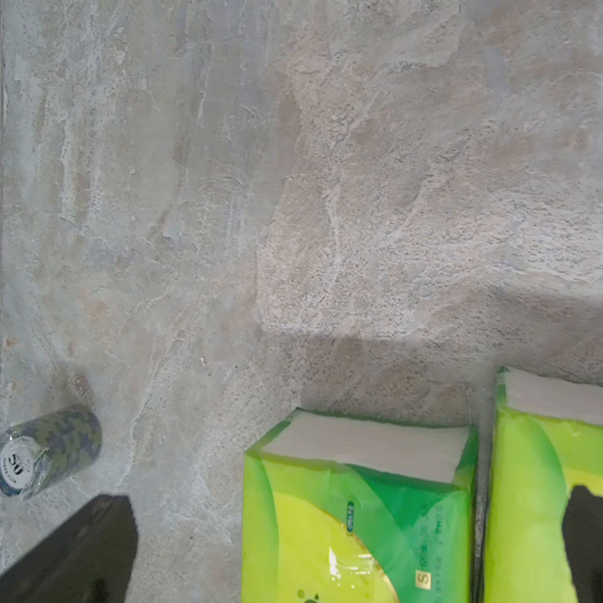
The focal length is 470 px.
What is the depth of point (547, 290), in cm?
22.2
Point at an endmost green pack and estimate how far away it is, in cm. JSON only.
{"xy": [358, 492], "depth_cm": 18.2}
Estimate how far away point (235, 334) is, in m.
0.271
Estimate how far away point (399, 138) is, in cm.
24.3
